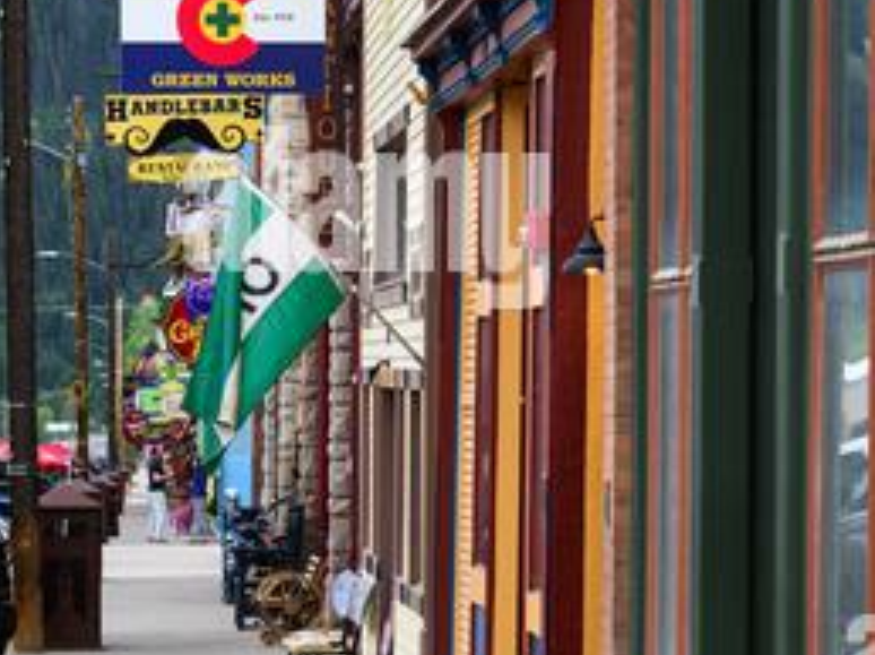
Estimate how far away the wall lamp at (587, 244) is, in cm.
1420.3
